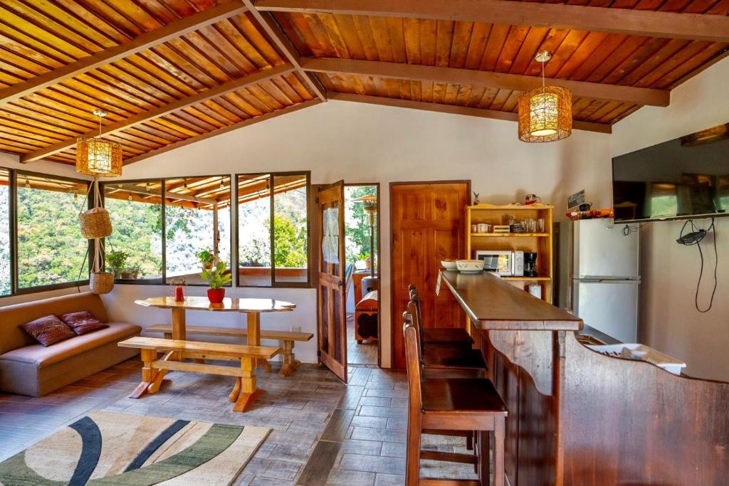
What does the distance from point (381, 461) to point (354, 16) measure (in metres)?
3.22

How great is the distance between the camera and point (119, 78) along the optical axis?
3289mm

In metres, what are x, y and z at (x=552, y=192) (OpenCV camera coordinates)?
(2.14, -0.58, 4.07)

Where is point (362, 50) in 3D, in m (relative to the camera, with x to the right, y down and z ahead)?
(-0.02, -1.68, 3.11)

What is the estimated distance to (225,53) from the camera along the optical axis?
3193 mm

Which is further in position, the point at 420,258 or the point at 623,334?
the point at 420,258

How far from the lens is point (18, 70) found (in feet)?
9.52

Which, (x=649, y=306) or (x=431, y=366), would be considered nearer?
(x=431, y=366)

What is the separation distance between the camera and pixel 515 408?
181 cm

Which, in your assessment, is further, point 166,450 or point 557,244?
point 557,244

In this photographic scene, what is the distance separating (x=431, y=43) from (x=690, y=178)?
7.00 feet

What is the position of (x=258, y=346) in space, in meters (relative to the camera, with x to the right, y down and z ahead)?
(-1.09, 1.07, 3.68)

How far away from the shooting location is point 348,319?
6.94 metres

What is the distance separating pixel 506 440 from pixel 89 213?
5.11 m

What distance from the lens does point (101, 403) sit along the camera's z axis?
343cm

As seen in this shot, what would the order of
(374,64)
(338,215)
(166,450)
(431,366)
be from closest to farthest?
(431,366) → (166,450) → (374,64) → (338,215)

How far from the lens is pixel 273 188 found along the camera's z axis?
4652mm

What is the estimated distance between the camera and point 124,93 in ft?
11.6

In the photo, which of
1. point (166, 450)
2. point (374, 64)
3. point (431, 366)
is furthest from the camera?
point (374, 64)

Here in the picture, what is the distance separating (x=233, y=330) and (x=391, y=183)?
2.68 metres

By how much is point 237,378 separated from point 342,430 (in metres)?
1.34

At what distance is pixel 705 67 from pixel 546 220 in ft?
5.60

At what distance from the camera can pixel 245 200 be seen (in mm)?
4746
